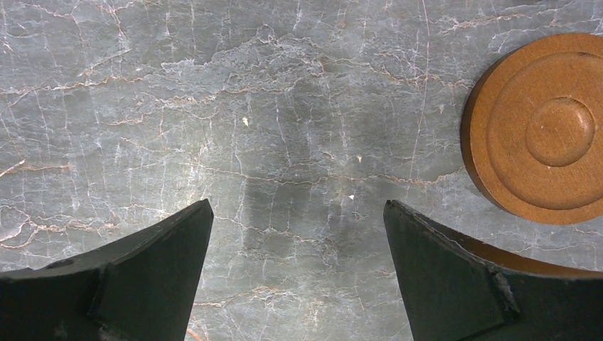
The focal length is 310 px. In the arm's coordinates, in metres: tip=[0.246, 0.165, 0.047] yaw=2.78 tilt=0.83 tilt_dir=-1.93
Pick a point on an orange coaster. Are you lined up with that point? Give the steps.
Orange coaster: at (532, 115)
Where the gripper would land if it went straight down: (297, 194)
Gap right in the picture ≈ 0.138 m
Gap up in the picture ≈ 0.048 m
Picture right, in the arm's axes = (cos(yaw), sin(yaw)) = (cos(2.78), sin(2.78)) = (-0.935, 0.354)
Picture up, in the arm's axes = (-sin(yaw), cos(yaw)) = (-0.354, -0.935)
Move = gap right × picture right + gap up × picture up = 0.138 × (-0.935, 0.354) + 0.048 × (-0.354, -0.935) = (-0.146, 0.004) m
New position = tip + move = (0.246, 0.165) + (-0.146, 0.004) = (0.100, 0.169) m
Length of the move = √((-0.146)² + 0.004²) = 0.146 m
Lined up (within 0.02 m)? 0.146 ≥ 0.02, so no
